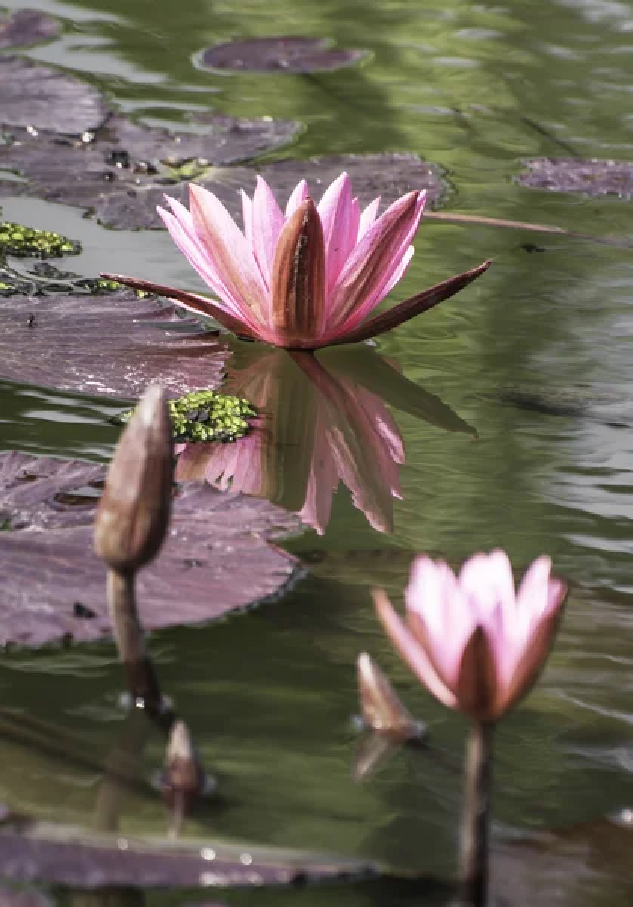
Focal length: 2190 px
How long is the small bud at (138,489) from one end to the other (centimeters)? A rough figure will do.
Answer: 5 centimetres
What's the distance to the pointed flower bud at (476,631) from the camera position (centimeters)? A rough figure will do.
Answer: 54 centimetres
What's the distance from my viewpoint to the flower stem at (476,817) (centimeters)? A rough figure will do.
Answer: 55 centimetres
